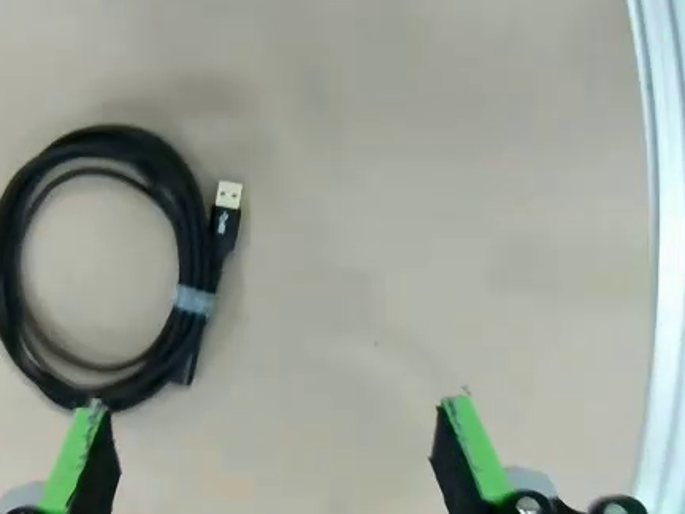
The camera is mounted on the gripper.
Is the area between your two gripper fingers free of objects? Yes, it's empty.
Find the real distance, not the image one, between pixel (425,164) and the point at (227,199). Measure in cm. Best guess: 9.8 cm.
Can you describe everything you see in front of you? A coiled black cable with a metal-tipped plug lies on a plain beige surface, held together by a pale band. My two gripper fingers, black with bright green pads, reach in from the bottom of the view. A pale, slightly curved strip runs down the right side.
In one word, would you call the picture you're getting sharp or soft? Soft
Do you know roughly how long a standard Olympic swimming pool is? An Olympic swimming pool is 50 metres long.
